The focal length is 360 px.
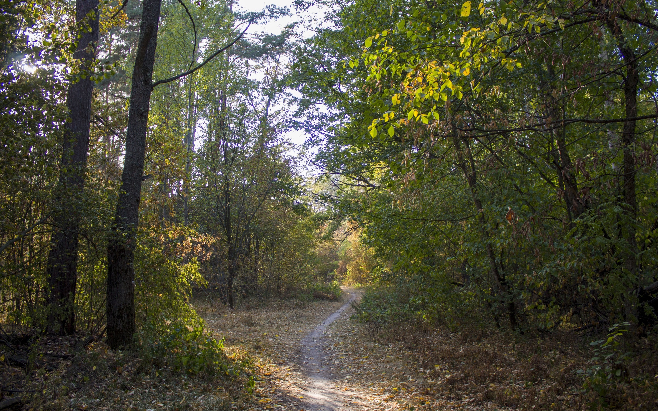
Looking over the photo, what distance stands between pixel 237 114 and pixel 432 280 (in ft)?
37.6

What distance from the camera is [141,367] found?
17.7ft

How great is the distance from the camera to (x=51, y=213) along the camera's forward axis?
5.19 metres

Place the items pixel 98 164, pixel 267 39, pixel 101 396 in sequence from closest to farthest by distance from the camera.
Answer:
pixel 101 396
pixel 98 164
pixel 267 39

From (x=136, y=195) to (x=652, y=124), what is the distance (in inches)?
349

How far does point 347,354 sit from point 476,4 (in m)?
8.01

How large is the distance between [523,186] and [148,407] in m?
6.45

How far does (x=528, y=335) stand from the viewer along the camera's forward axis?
758 centimetres

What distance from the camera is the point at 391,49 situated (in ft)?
15.3

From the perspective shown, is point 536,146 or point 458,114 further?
point 536,146

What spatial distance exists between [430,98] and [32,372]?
6.21 metres

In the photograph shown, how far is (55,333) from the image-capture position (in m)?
6.33

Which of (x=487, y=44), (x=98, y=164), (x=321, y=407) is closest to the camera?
(x=487, y=44)

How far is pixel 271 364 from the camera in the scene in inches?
307

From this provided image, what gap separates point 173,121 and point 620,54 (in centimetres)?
1391

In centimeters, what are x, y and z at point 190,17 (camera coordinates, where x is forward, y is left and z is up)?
(569, 217, 295)

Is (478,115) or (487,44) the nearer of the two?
(487,44)

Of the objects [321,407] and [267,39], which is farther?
[267,39]

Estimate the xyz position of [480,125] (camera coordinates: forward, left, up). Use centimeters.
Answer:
(717, -298, 158)

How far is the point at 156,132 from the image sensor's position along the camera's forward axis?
8.67 metres

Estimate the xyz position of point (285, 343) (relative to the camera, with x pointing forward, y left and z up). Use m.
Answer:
(10.05, 1.21, -3.81)

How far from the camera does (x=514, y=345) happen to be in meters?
7.10

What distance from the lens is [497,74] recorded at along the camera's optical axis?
21.9ft
